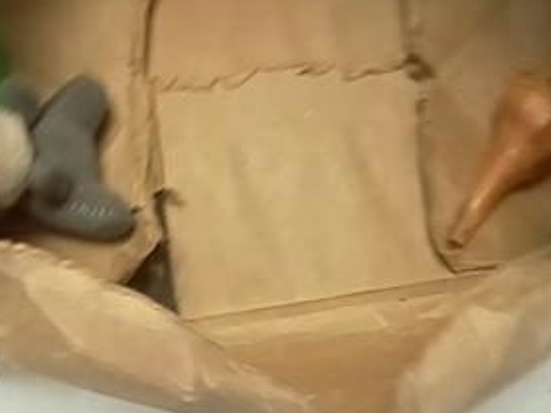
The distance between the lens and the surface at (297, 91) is 27.0 centimetres.
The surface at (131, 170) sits 25.4 centimetres from the camera.
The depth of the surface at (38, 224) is 23.9 centimetres.
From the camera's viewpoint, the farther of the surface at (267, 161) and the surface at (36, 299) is the surface at (267, 161).
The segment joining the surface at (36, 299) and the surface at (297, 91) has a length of 16.4 centimetres.
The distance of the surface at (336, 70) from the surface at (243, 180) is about 5.9 centimetres.
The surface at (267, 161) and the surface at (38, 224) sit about 9.2 centimetres from each other.
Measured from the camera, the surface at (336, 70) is 27.4 centimetres away.
